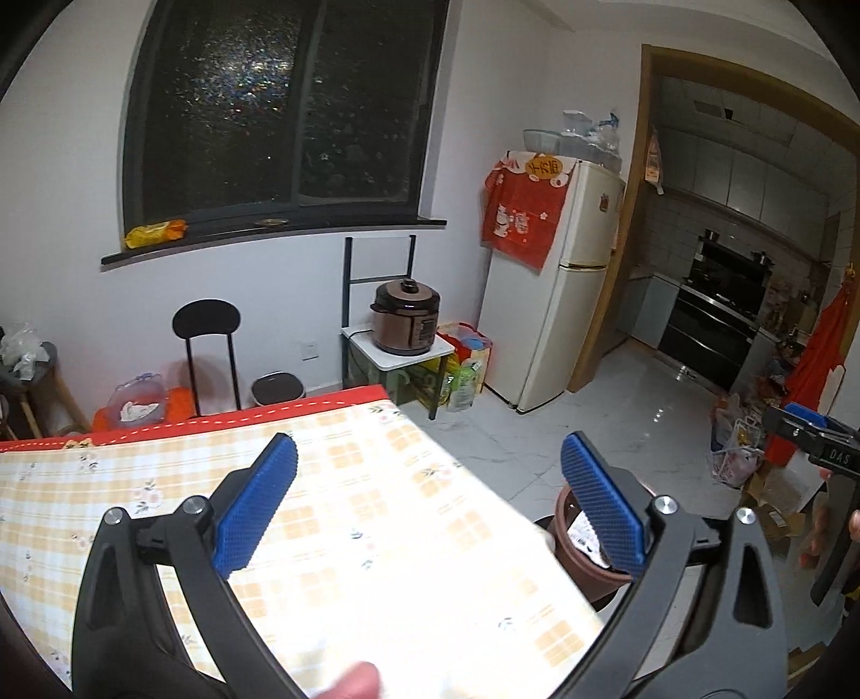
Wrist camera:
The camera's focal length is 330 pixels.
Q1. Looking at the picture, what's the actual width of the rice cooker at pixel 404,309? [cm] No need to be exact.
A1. 26

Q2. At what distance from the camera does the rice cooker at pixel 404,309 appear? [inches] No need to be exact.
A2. 50

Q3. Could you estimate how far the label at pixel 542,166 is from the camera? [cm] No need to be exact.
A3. 134

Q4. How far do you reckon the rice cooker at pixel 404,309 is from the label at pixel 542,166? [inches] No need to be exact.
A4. 37

